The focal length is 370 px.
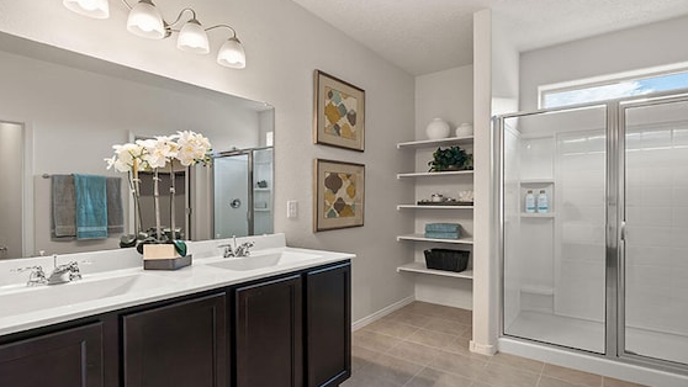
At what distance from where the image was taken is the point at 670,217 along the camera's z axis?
8.61 ft

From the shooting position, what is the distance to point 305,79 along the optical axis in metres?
2.86

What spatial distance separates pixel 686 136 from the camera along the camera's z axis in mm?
2611

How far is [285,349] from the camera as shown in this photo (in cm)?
181

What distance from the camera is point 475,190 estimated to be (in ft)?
9.57

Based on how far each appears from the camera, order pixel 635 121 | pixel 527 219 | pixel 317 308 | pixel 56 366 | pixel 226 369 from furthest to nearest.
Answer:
pixel 527 219 → pixel 635 121 → pixel 317 308 → pixel 226 369 → pixel 56 366

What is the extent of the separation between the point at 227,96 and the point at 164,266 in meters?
1.10

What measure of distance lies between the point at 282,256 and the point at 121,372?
1.18 m

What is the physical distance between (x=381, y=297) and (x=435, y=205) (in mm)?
1103

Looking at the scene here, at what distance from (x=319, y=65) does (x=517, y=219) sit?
209 centimetres

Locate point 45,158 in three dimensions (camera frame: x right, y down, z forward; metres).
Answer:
(-1.26, -0.15, 1.56)

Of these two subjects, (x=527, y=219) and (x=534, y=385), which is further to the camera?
(x=527, y=219)

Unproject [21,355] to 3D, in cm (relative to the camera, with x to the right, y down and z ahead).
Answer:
(-90, 45, 101)

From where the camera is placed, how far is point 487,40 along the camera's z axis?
2849 mm

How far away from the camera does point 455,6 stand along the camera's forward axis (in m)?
2.81

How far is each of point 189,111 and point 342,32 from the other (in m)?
1.70

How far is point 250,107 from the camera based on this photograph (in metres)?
2.44

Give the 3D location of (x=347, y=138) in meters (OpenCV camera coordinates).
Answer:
(0.03, -0.48, 3.24)

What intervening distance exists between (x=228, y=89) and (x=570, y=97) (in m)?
3.14

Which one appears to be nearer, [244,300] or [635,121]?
[244,300]

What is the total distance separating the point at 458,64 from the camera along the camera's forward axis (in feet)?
13.0

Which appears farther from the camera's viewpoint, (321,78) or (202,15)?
(321,78)

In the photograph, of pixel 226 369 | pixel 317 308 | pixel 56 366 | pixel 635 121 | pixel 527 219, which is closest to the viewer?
pixel 56 366
